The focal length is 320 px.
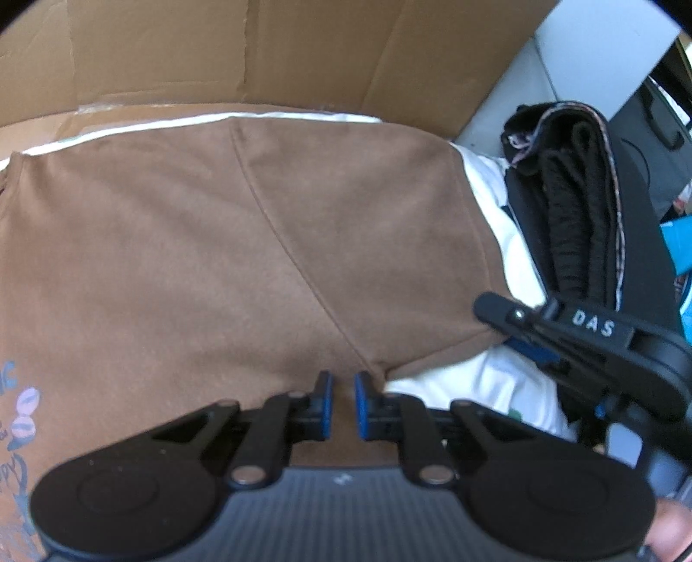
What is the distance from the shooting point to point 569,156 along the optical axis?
204mm

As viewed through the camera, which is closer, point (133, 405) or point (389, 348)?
point (133, 405)

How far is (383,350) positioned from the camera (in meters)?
0.194

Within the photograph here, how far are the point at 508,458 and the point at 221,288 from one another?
174 mm

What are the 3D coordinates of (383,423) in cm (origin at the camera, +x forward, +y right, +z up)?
(9.8, 1.1, -3.8)

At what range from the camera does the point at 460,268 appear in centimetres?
24.4

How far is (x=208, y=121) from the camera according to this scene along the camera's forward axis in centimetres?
25.4

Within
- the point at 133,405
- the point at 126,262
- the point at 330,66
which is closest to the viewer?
the point at 133,405

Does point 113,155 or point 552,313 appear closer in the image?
point 552,313

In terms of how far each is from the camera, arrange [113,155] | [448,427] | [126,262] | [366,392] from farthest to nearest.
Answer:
[113,155]
[126,262]
[366,392]
[448,427]

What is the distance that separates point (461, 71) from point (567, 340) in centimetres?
31.2

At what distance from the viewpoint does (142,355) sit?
6.07 inches

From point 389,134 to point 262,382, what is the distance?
0.845 feet

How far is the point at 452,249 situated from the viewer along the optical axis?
249 millimetres

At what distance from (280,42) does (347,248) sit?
0.813 feet

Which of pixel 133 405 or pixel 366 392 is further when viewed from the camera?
pixel 133 405

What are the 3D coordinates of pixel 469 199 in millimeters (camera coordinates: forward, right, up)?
(284, 117, 104)

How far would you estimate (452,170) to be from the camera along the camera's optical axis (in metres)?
0.293

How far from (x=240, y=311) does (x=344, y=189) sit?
0.423ft

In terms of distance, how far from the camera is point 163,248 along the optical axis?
183 mm

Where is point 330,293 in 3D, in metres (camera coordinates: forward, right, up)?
(0.200, -0.012, 0.008)

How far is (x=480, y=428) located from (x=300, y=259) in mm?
158

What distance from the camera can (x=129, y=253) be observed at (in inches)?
6.87
